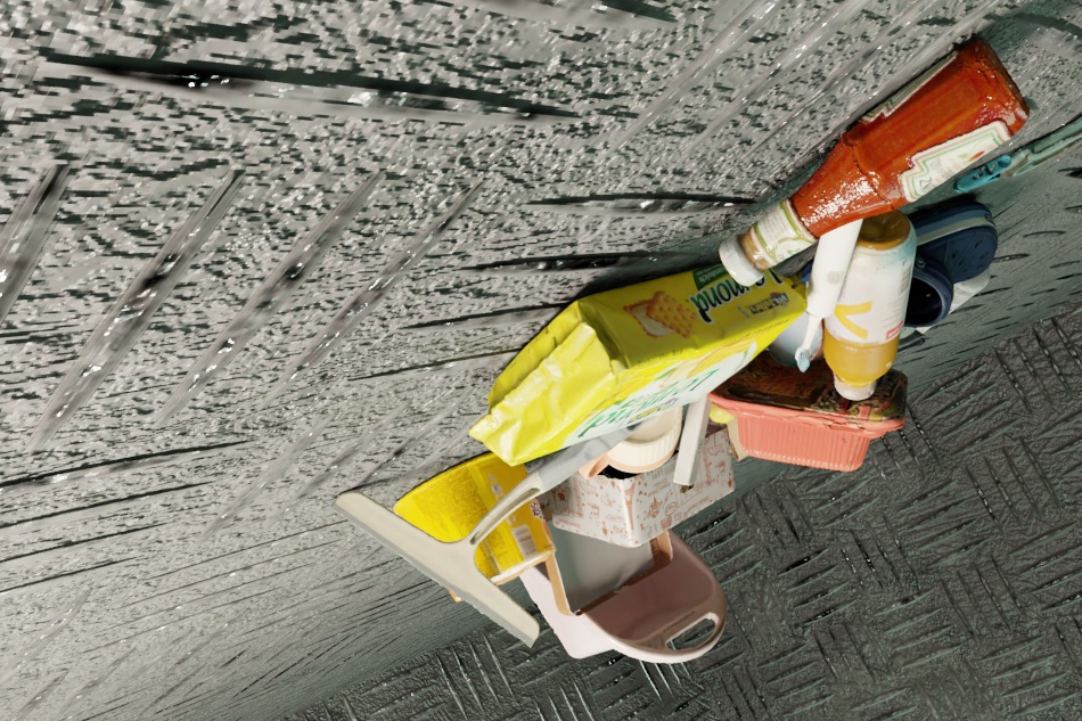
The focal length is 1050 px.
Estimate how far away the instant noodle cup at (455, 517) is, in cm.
102.3
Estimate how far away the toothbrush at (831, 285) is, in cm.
80.7
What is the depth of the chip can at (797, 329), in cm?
106.8
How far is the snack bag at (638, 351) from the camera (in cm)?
78.0
